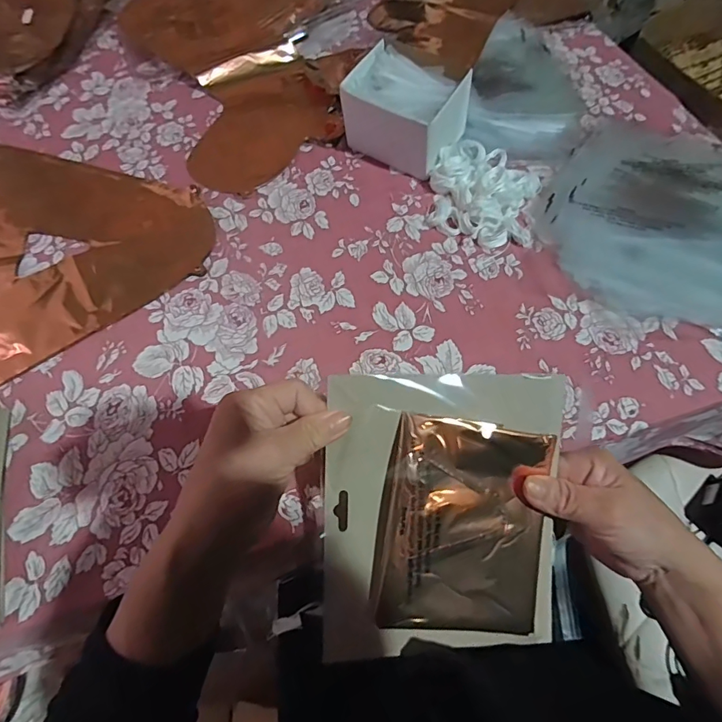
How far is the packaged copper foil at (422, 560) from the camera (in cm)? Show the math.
Edges: (444, 374), (444, 646)
Actual span ≈ 18.5 cm
Span in the image = 646 − 374 = 272 px
Focal length ≈ 450 px
Distance from the camera = focal length × actual span ÷ span in the image = 450 × 18.5 ÷ 272 = 30.6 cm
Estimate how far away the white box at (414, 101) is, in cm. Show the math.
Edges: (340, 86), (464, 131)
Actual span ≈ 15.1 cm
Span in the image = √((464 − 340)² + (131 − 86)²) = 132 px
Distance from the camera = focal length × actual span ÷ span in the image = 450 × 15.1 ÷ 132 = 51.5 cm
